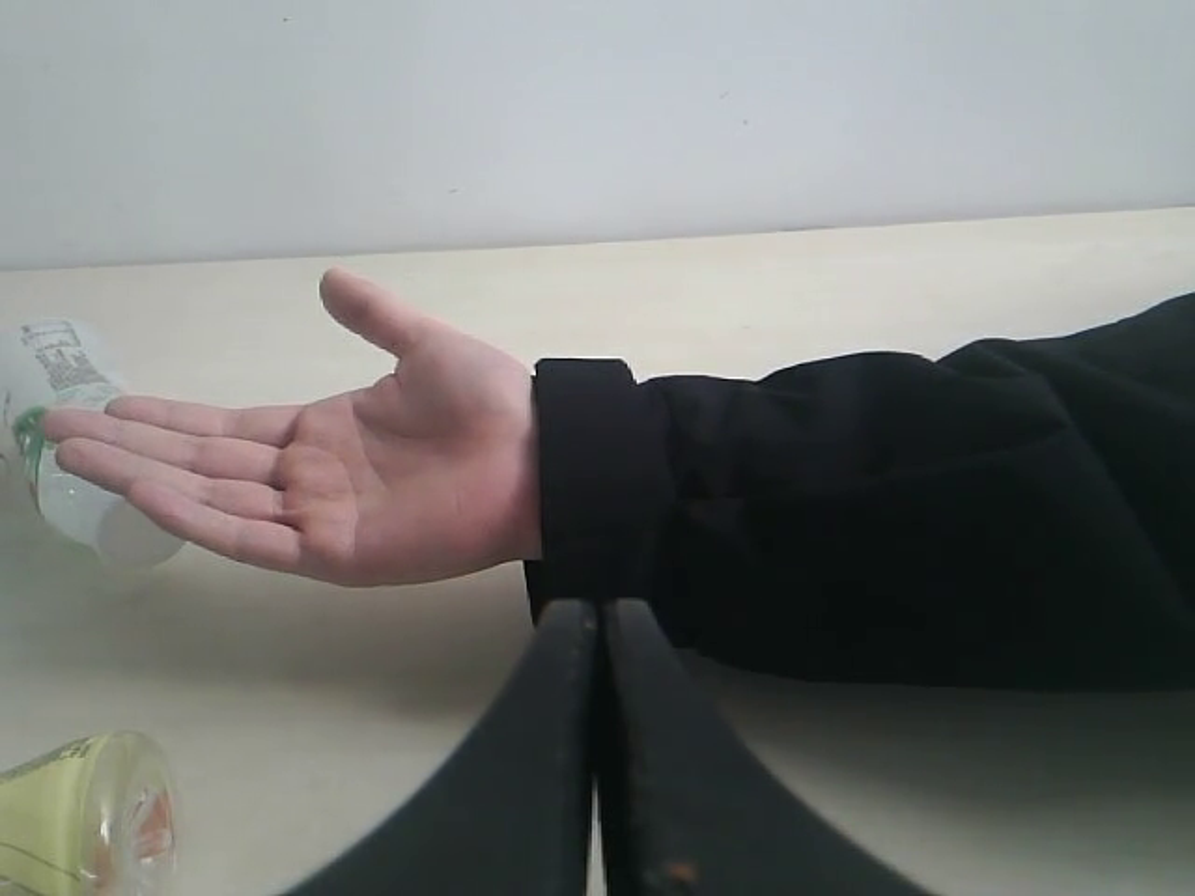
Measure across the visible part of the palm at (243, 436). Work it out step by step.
Real size: about 15.7 cm
Edge pixels: (56, 451), (531, 414)
Size in the image = sqrt((531 - 56)^2 + (451 - 414)^2) = 476 px
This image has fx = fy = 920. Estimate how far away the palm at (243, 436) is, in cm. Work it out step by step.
Depth = focal length * real size / size in the image = 920 * 15.7 / 476 = 30.3 cm
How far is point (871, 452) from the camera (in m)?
0.27
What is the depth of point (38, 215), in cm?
66.9
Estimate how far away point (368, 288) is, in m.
0.31
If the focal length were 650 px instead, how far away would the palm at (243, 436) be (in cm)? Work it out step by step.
Depth = focal length * real size / size in the image = 650 * 15.7 / 476 = 21.4 cm
